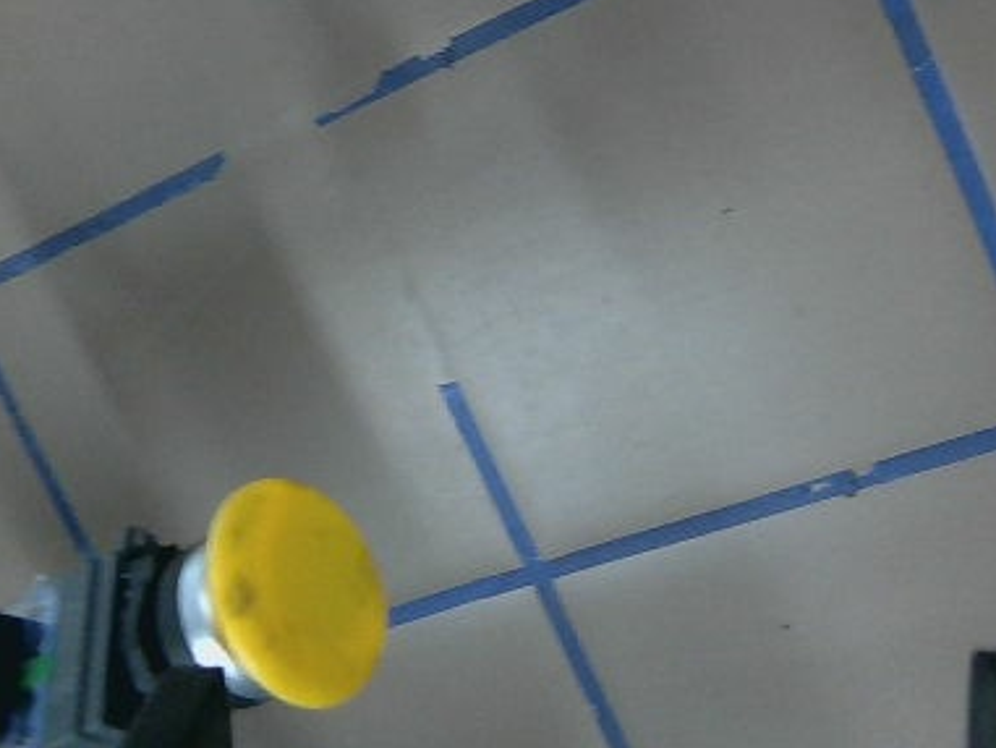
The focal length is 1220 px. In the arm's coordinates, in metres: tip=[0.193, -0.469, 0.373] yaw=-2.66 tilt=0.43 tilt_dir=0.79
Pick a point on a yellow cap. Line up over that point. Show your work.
Yellow cap: at (267, 534)
Where the gripper would land: (900, 180)
Gap right in the image ≈ -0.155 m
Gap up in the image ≈ -0.076 m
Image right, in the arm's axes = (cos(yaw), sin(yaw)) = (cos(-2.66), sin(-2.66)) = (-0.886, -0.463)
Image up, in the arm's axes = (-sin(yaw), cos(yaw)) = (0.463, -0.886)
Move = gap right × image right + gap up × image up = -0.155 × (-0.886, -0.463) + (-0.076) × (0.463, -0.886) = (0.102, 0.139) m
Target = tip + move = (0.193, -0.469) + (0.102, 0.139) = (0.295, -0.330) m
Distance to move = √(0.102² + 0.139²) = 0.172 m
Lined up to begin with (within 0.02 m)? 0.172 ≥ 0.02, so no
